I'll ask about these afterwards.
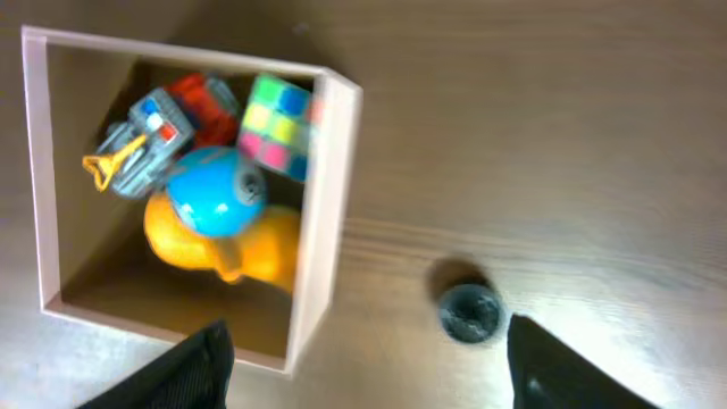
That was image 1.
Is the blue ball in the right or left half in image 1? left
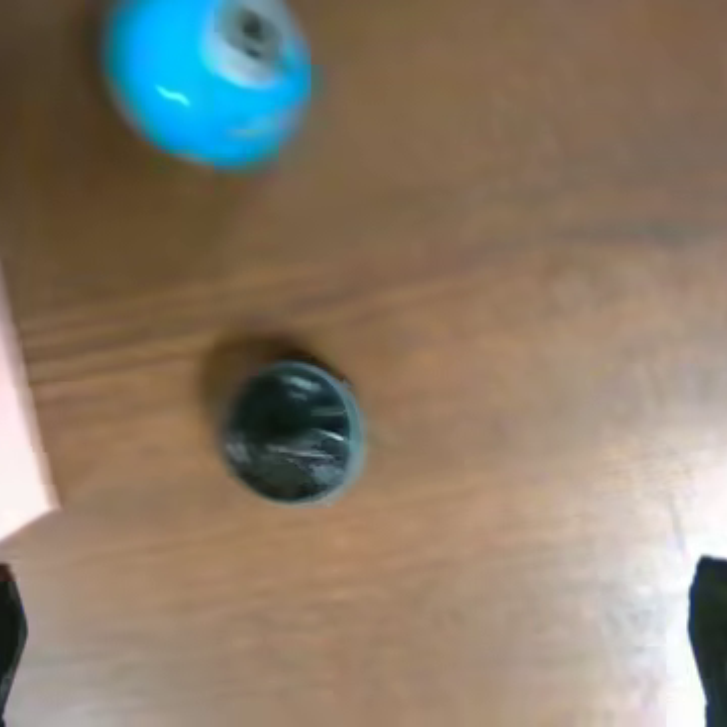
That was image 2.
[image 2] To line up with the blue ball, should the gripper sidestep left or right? left
